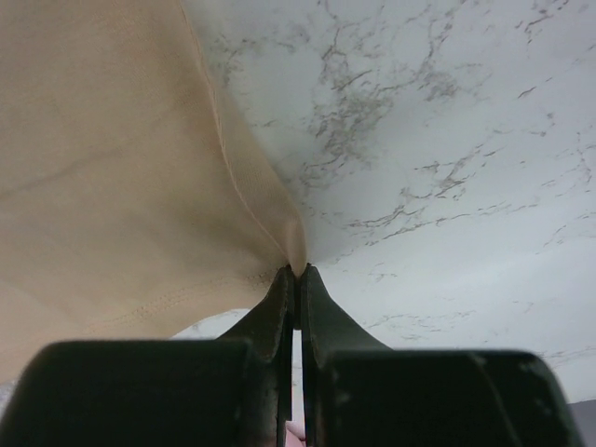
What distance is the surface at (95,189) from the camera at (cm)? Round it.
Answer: 13 cm
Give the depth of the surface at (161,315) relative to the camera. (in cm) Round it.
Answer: 18 cm
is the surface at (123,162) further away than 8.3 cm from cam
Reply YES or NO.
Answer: YES
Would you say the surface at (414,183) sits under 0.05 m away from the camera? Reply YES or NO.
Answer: NO
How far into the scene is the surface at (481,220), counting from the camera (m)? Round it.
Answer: 0.14 m
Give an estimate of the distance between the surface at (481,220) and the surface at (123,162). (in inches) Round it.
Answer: 5 in
